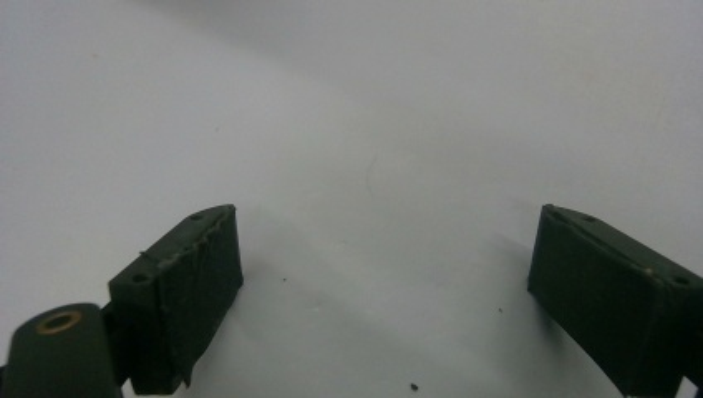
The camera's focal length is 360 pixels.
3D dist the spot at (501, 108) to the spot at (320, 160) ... 6.9 cm.
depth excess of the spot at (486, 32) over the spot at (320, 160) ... 3.0 cm.
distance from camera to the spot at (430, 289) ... 10.1 cm.
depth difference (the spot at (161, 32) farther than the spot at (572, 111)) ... 2.2 cm.
